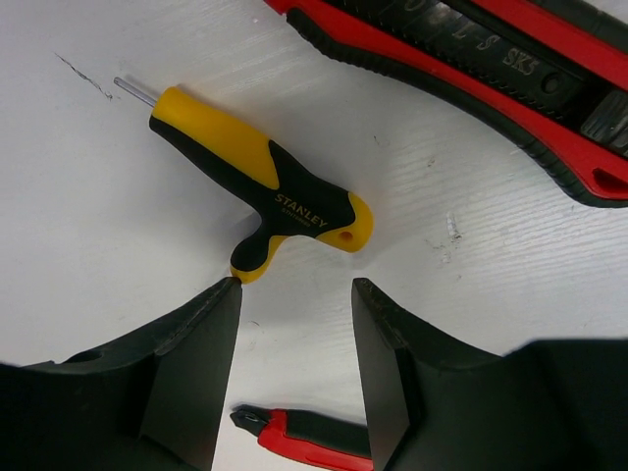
Question: Project the centers of the red utility knife located at (471, 68) and the yellow-and-black Stanley T-handle hex key located at (285, 200) onto the image's horizontal axis. Which end of the resulting interval, left or right, comes from the red utility knife located at (471, 68)?
Answer: Right

Question: Does a rightward nudge carry the red utility knife located at (471, 68) toward the centre or away from the centre of the image?
Answer: Away from the centre

